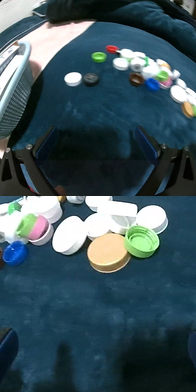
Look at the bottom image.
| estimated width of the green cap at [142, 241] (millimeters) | 29 |
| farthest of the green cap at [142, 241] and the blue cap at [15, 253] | blue cap |
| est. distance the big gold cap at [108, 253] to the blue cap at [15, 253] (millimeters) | 108 |
